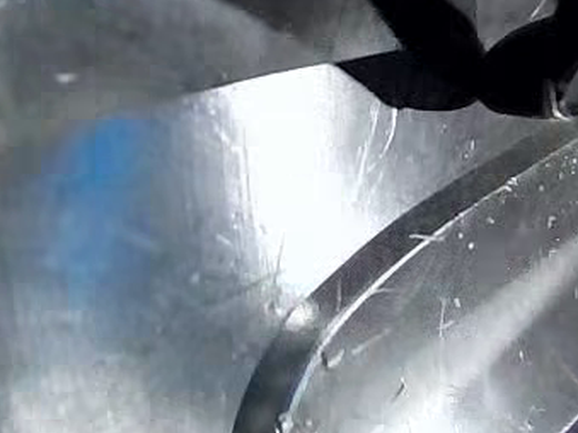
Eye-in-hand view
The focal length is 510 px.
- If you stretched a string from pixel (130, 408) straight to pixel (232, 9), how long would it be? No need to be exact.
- 3 inches
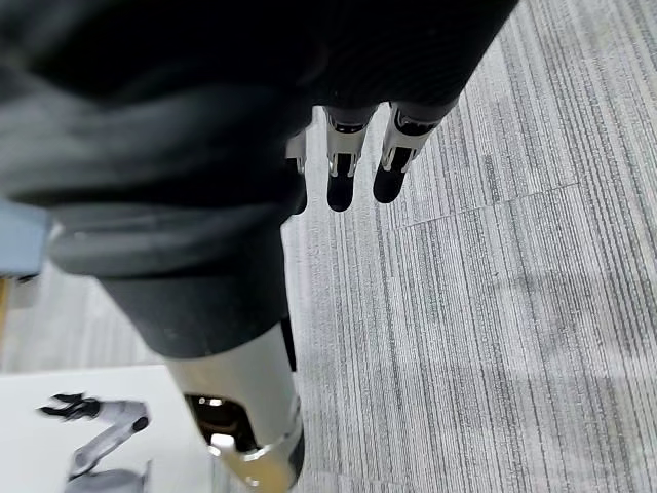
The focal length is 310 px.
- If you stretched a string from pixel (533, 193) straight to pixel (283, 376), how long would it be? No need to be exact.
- 20 inches
